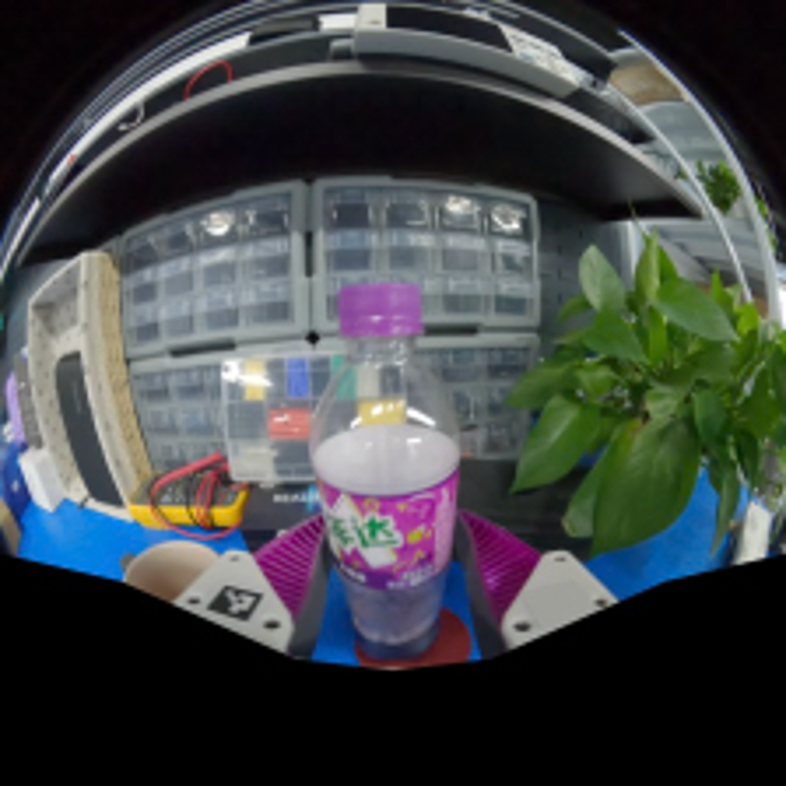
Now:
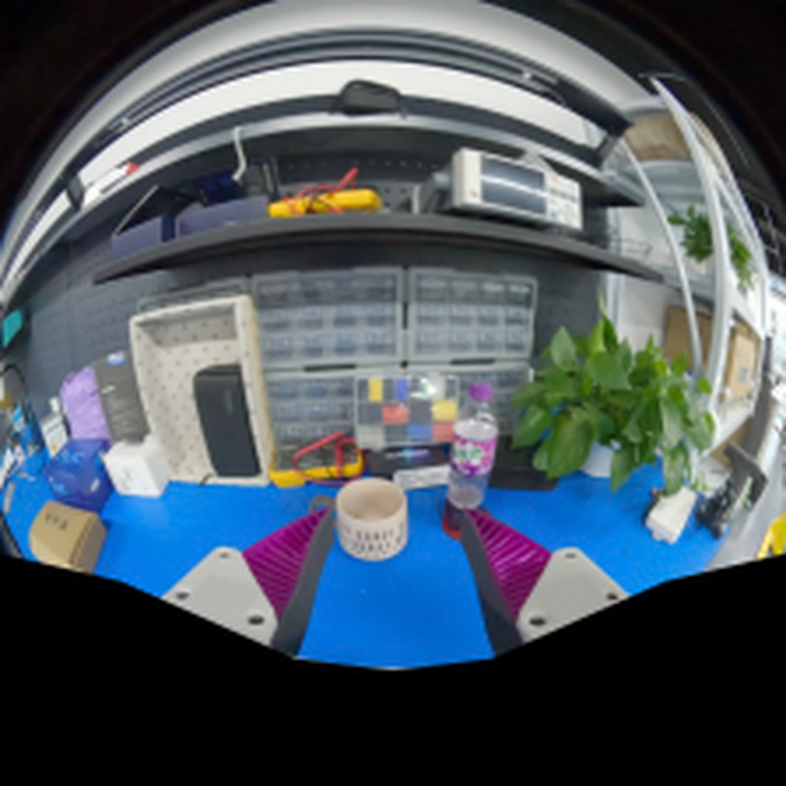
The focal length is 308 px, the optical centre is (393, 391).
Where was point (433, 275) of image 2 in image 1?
[355, 187]
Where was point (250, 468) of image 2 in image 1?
[112, 494]
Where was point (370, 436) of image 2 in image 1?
[250, 462]
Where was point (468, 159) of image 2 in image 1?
out of view
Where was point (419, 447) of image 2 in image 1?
hidden
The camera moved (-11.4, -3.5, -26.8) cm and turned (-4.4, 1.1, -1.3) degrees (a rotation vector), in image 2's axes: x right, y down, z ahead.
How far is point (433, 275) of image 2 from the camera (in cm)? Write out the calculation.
Same point in image 1: (355, 187)
Lens distortion: too large to triangulate
Depth by eye ≈ 53.2 cm
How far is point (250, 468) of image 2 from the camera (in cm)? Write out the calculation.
Same point in image 1: (112, 494)
Lens distortion: too large to triangulate
Depth by eye ≈ 52.6 cm
